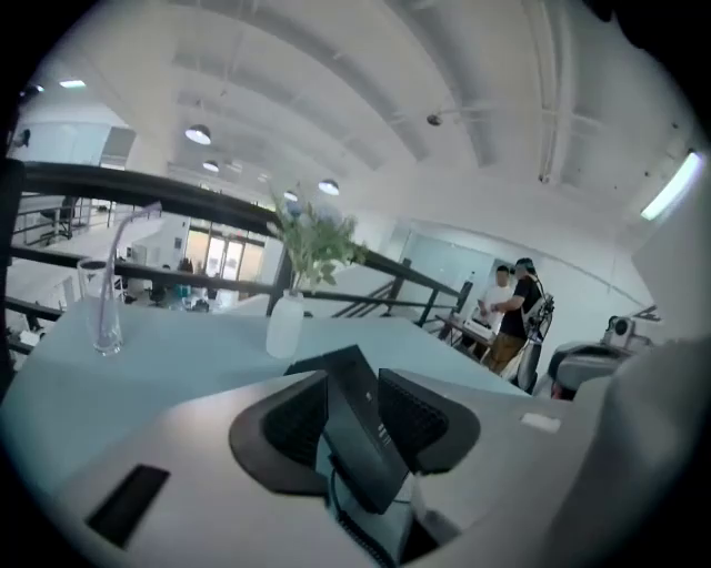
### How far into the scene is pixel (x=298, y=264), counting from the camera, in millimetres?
around 306 mm

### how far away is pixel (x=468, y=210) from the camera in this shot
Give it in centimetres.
around 274 cm

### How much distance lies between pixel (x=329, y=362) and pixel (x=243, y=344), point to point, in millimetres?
around 208 mm

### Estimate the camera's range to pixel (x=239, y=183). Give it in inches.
around 184 in

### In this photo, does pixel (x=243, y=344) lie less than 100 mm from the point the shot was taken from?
no

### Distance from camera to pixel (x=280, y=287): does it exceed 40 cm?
yes

